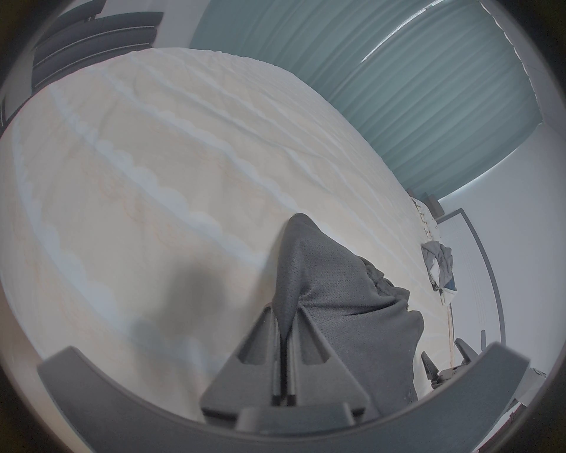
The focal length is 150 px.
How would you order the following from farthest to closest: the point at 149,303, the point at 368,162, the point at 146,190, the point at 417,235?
the point at 417,235
the point at 368,162
the point at 146,190
the point at 149,303

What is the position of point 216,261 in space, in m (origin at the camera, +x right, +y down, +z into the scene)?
(-0.045, 0.024, 0.099)

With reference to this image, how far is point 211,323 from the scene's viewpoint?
3.16 inches

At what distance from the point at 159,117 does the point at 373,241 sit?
354mm

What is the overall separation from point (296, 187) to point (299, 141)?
0.419 feet

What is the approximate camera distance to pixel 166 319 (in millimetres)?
66

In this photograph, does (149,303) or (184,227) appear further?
(184,227)

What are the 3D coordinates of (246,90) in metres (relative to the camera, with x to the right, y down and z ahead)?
(-0.073, -0.277, 0.243)

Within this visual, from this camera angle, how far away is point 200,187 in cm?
11.3

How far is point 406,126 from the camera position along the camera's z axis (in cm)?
101.0

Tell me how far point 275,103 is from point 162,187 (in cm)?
32.3

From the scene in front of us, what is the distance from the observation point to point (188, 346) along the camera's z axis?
0.216 feet

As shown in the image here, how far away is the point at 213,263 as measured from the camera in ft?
0.320

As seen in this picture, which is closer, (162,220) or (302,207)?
(162,220)

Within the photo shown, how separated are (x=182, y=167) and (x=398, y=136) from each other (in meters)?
1.753

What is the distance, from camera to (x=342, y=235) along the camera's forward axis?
201 millimetres

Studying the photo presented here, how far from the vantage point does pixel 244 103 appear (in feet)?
0.724

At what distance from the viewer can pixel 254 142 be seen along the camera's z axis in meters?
0.173

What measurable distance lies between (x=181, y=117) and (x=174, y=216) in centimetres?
12.3

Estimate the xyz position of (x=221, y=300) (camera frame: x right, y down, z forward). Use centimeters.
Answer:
(-3.9, 4.9, 9.0)

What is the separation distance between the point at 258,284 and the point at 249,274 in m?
0.010

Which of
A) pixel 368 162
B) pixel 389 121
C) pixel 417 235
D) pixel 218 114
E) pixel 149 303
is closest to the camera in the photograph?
pixel 149 303

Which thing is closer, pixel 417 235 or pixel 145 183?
pixel 145 183
